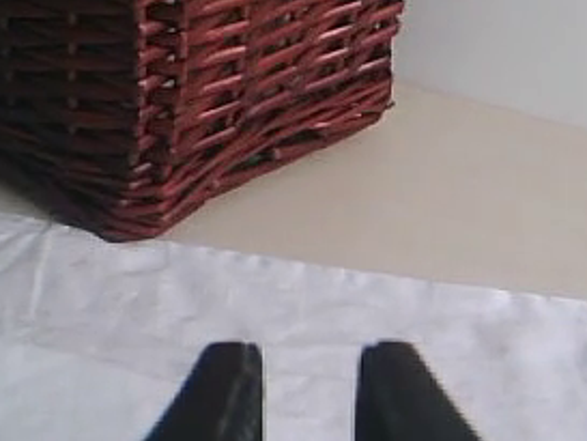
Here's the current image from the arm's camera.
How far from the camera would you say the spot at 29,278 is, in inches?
About 18.8 inches.
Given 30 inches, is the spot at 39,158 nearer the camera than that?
yes
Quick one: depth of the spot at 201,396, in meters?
The depth is 0.103 meters.
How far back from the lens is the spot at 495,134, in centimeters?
That's 65.7 centimeters.
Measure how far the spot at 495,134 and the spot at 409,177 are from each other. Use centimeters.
I'd say 8.9 centimeters.
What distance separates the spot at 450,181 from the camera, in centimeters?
Roughly 60.0 centimeters.
